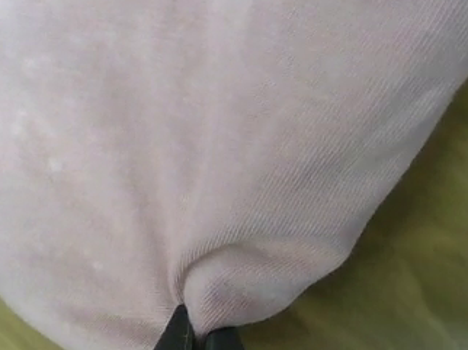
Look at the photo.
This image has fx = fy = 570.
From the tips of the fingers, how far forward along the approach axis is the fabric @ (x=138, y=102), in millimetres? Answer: about 37 millimetres
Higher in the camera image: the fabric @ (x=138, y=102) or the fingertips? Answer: the fabric @ (x=138, y=102)
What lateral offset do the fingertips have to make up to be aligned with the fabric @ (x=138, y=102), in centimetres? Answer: 1.6 centimetres to the left
